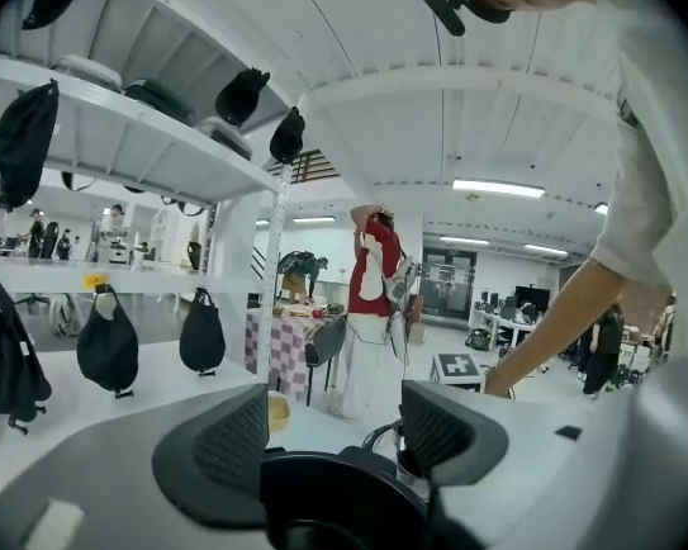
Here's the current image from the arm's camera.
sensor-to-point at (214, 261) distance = 1.02 meters
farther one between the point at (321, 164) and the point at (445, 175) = the point at (321, 164)
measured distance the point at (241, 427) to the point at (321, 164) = 4.69 meters
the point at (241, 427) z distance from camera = 0.06 meters
